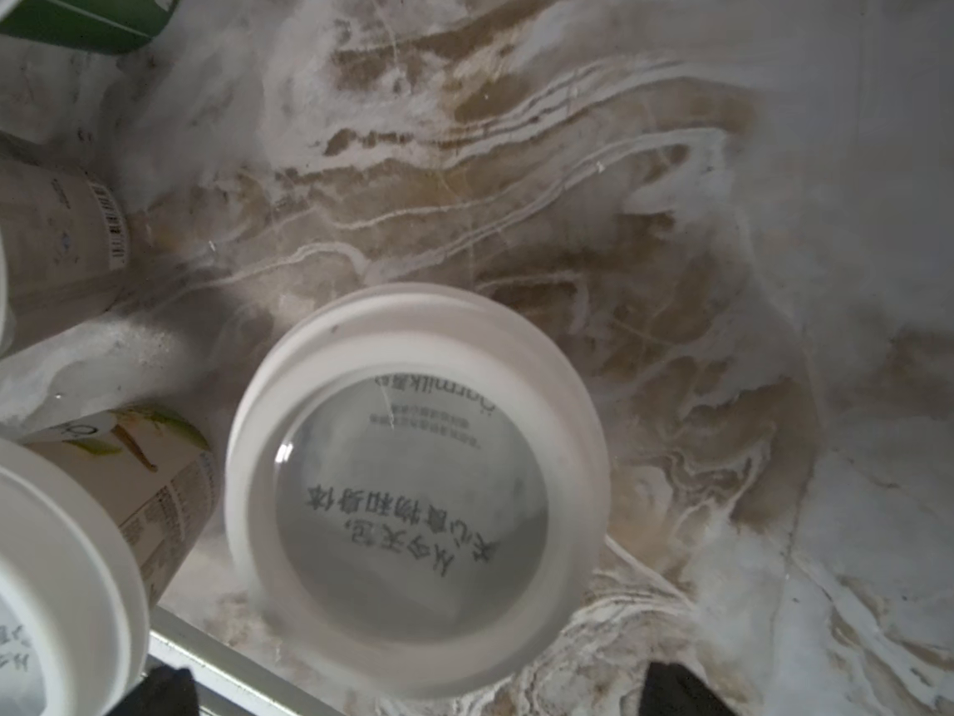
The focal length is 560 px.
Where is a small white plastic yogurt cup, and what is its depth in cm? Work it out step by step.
Pixel: (420, 496)
Endpoints: (344, 677), (487, 299)
Size in pixels = √((487 - 344)² + (677 - 299)²) = 404 px
True size ≈ 7.0 cm
Depth = focal length × true size / size in pixels = 560 × 7.0 / 404 = 9.7 cm
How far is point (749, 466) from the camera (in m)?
0.17
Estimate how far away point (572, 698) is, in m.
0.19
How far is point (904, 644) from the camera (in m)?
0.18
